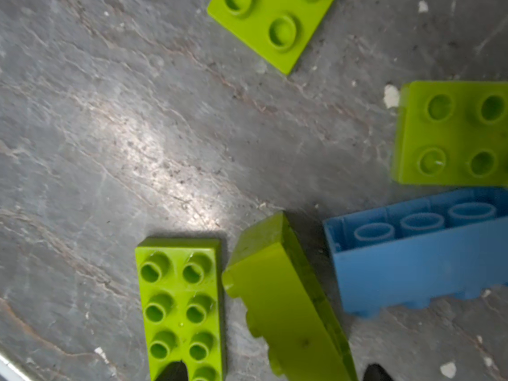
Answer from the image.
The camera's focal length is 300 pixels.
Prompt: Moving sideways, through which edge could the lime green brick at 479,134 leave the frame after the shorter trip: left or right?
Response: right

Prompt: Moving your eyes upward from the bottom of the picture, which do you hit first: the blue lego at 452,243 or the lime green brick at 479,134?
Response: the blue lego

